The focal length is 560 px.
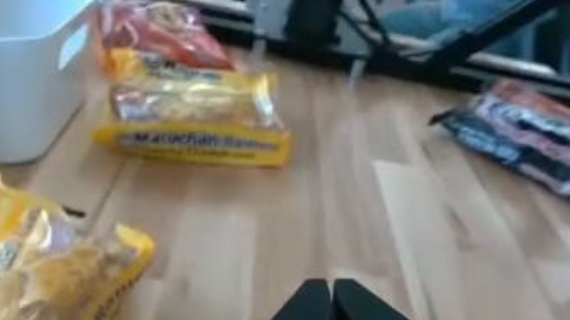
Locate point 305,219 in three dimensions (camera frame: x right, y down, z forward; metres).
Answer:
(0.013, 0.038, 0.348)

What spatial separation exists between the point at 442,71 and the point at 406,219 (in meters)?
0.302

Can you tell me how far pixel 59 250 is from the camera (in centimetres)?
22.0

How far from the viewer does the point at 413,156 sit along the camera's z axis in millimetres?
458

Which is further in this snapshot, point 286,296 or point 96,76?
point 96,76

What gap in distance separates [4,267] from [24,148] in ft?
0.470

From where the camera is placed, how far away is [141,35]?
1.540ft

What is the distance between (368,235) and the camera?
34.7cm

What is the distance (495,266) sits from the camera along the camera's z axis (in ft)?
1.128

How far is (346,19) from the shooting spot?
626 mm

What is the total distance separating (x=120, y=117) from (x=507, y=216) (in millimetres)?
280

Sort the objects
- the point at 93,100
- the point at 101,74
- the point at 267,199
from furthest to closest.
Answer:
the point at 101,74 > the point at 93,100 > the point at 267,199

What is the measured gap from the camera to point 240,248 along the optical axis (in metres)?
0.308

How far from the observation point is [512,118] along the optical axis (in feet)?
1.601

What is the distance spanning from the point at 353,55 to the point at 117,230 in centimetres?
40.8

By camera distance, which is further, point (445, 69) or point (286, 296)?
point (445, 69)

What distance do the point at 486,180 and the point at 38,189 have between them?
0.331 metres

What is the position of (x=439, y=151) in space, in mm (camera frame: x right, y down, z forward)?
(132, -7, 479)

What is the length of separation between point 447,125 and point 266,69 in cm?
18.7

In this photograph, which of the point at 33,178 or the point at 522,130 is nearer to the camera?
the point at 33,178

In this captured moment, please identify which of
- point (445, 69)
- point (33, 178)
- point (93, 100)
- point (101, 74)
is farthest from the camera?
point (445, 69)

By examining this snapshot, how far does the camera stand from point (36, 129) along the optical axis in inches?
13.16

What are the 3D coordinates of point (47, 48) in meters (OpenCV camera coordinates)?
(-0.132, -0.061, 0.313)
